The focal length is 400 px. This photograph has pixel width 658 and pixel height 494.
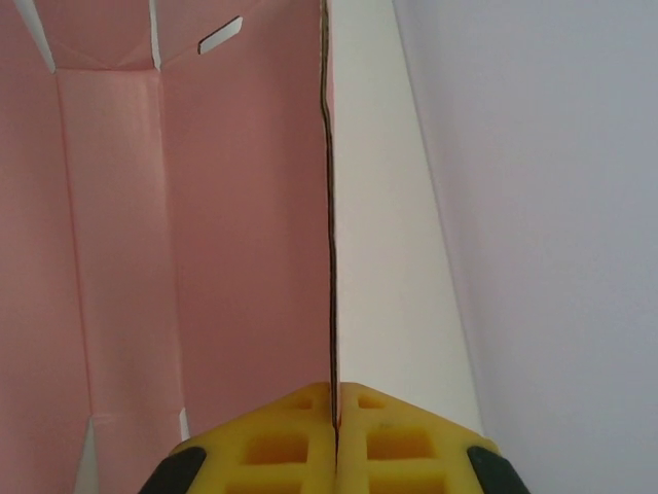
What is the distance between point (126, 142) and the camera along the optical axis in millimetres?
181

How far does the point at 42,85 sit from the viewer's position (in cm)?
16.8

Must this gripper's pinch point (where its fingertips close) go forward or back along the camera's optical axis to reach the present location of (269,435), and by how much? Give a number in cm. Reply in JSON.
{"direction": "back", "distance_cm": 2.3}

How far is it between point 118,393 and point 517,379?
0.574m

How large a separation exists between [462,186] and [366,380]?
1.062 feet

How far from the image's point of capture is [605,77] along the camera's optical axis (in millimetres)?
434

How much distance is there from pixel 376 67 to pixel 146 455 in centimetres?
39.3

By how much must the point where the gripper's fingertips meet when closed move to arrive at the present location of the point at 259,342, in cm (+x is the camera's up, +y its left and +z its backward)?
(-0.1, 2.8, -5.9)

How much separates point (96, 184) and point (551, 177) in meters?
0.495

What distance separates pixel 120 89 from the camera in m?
0.180

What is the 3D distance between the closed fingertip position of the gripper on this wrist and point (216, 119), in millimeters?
119

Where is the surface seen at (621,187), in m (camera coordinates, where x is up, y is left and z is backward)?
(0.067, -0.332, -0.454)

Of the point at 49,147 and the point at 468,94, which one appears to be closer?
the point at 49,147

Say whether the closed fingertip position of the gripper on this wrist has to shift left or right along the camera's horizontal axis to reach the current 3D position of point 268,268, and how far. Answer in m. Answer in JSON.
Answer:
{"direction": "left", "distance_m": 0.024}

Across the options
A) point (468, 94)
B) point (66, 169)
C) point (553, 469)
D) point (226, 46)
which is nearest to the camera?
point (226, 46)

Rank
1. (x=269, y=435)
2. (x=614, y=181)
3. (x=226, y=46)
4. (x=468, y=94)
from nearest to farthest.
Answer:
1. (x=269, y=435)
2. (x=226, y=46)
3. (x=614, y=181)
4. (x=468, y=94)

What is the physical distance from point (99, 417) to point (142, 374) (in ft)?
0.085

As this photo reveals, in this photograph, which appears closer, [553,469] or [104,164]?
[104,164]

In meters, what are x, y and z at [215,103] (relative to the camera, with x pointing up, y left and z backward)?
(0.057, 0.046, -0.160)

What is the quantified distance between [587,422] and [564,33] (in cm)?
50.3

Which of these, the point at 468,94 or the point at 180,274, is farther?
the point at 468,94

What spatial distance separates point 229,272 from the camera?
0.539 feet

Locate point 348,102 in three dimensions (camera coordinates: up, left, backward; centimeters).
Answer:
(13.2, -1.6, -36.9)

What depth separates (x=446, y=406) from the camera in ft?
1.553

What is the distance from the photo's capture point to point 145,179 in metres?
0.183

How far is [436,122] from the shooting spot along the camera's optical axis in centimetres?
53.3

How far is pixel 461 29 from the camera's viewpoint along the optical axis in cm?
50.1
